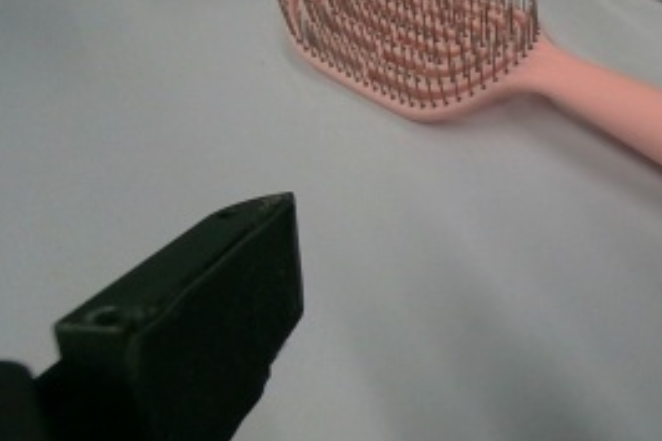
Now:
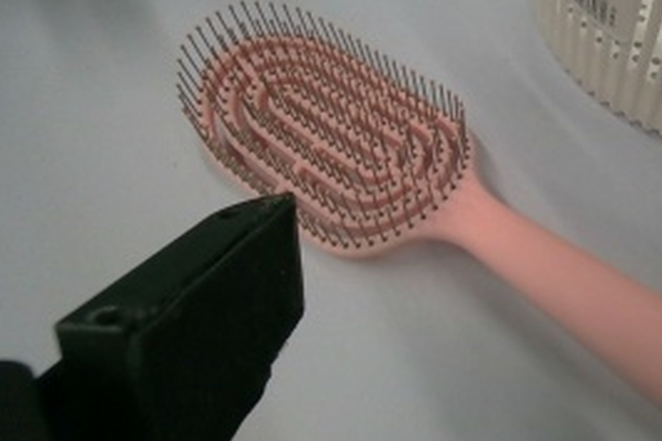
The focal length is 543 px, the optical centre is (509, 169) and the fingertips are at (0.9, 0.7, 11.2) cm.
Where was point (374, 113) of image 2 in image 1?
[445, 5]
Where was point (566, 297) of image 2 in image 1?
[645, 122]
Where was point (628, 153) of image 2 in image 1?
out of view
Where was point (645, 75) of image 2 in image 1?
out of view
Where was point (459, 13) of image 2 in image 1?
out of view
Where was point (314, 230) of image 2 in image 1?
[400, 97]
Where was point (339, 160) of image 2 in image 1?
[418, 41]
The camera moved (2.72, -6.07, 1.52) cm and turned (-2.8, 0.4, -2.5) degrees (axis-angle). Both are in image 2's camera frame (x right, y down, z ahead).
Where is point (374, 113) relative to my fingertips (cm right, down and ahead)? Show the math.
Same point in image 1: (445, 5)
Lens distortion: small
Without the rotation = (445, 5) rotated by (2.8, -0.4, 2.5) degrees = (448, -27)
Disparity in y = -27 - 113 = -140 px
Pixels from centre = -27 - 169 = -196 px
Depth = (focal length * move down - pixels from centre * move ahead) / disparity = (543 * (-6.07) - (-196) * 1.52) / (-140) = (-3296.01 - (-297.92)) / (-140) = -2998.09 / (-140) = 21.4 cm
Right of the camera = (x - centre x) * depth / focal length = (374 - 509) * 21.4 / 543 = -5.3 cm
Down from the camera = (y - centre y) * depth / focal length = (113 - 169) * 21.4 / 543 = -2.2 cm
From the fingertips = (right, down, depth) - fingertips = (-5.3, -2.2, 21.4) - (0.9, 0.7, 11.2) = (-6.2, -2.9, 10.2) cm
Would closing now pinch that exact spot? no
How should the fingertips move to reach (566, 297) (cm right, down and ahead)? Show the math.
Same point in image 1: (645, 122)
Lens distortion: small
Without the rotation = (645, 122) rotated by (2.8, -0.4, 2.5) degrees = (644, 101)
Disparity in y = 101 - 297 = -196 px
Pixels from centre = 101 - 169 = -68 px
Depth = (focal length * move down - pixels from centre * move ahead) / disparity = (543 * (-6.07) - (-68) * 1.52) / (-196) = (-3296.01 - (-103.36)) / (-196) = -3192.65 / (-196) = 16.3 cm
Right of the camera = (x - centre x) * depth / focal length = (566 - 509) * 16.3 / 543 = 1.7 cm
Down from the camera = (y - centre y) * depth / focal length = (297 - 169) * 16.3 / 543 = 3.8 cm
From the fingertips = (right, down, depth) - fingertips = (1.7, 3.8, 16.3) - (0.9, 0.7, 11.2) = (0.8, 3.1, 5.1) cm
Would closing now pinch that exact spot? no
